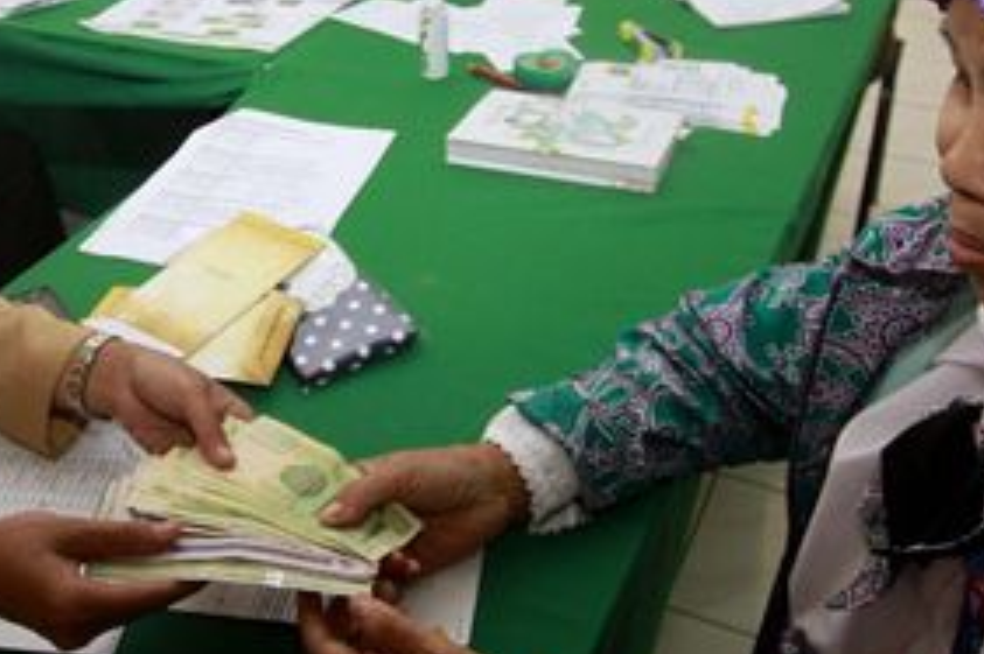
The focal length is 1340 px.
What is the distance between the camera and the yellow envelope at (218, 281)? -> 116.0 cm
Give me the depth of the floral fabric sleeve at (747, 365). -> 98.3 cm
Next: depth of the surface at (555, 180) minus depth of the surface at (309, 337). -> 23.9 cm
